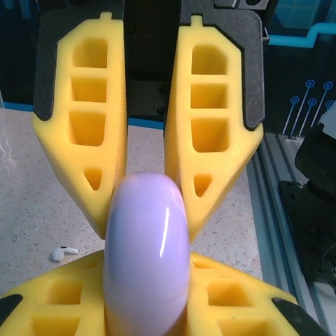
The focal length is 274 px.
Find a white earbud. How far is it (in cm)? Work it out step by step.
Position in the image: (61, 253)
Opposite edges: (51, 258), (74, 248)
Apparent size = √((74 - 51)² + (258 - 248)²) = 25 px
Physical size ≈ 3.0 cm
Depth = focal length · physical size / apparent size = 274 · 3.0 / 25 = 32.9 cm
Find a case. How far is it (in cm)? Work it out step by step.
Position in the image: (145, 253)
Opposite edges: (104, 253), (189, 253)
Apparent size = 189 - 104 = 85 px
Physical size ≈ 1.9 cm
Depth = focal length · physical size / apparent size = 274 · 1.9 / 85 = 6.1 cm
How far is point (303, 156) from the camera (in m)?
0.348
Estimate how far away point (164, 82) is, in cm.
12.6
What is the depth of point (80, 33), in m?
0.082
